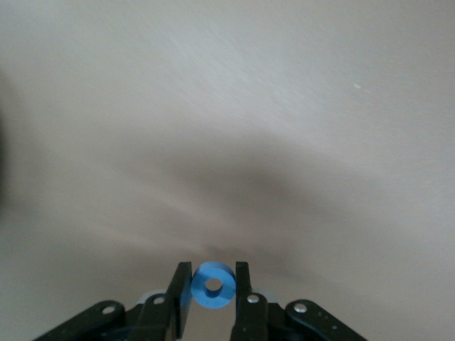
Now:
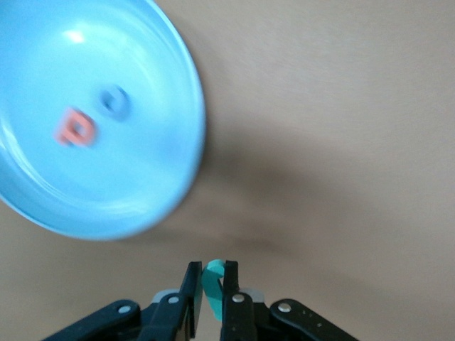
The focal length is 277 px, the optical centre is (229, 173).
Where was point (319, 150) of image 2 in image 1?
[120, 187]
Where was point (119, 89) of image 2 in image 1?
out of view
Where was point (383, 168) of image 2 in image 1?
[184, 207]
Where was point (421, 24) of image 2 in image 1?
[203, 68]
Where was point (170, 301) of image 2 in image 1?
on the gripper
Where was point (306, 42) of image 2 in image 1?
[98, 80]
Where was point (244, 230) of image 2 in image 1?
[55, 267]
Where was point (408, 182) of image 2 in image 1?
[210, 221]
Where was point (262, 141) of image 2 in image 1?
[64, 176]
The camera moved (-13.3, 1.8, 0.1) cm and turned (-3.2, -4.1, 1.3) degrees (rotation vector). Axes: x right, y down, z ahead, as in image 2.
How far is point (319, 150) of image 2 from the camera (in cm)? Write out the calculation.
Same point in image 1: (120, 187)
Lens distortion: small
With the camera's turn undone = (120, 187) rotated by (3.2, 4.1, -1.3) degrees = (143, 174)
Shift in x = 143 - 319 = -176 px
Pixels from centre = 143 - 229 = -86 px
Depth = (focal length * move right - pixels from centre * move ahead) / shift = (277 * (-13.3) - (-86) * 0.1) / (-176) = (-3684.1 - (-8.6)) / (-176) = -3675.5 / (-176) = 20.9 cm
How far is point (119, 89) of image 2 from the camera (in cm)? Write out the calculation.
Same point in image 1: out of view, so can't triangulate
Depth by eye ≈ 21.0 cm
